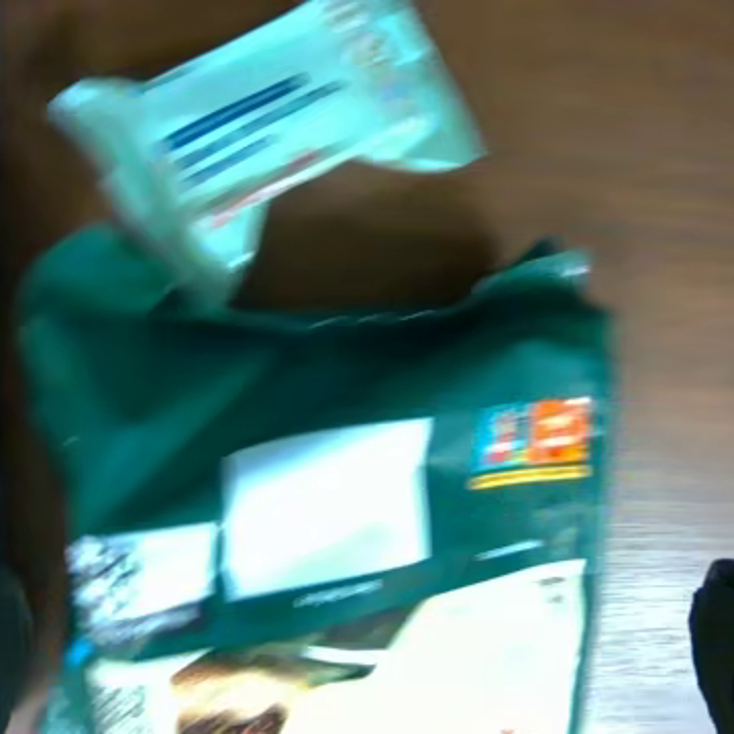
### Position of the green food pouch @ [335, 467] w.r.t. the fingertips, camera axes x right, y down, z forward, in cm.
-1.1, -0.5, 9.4

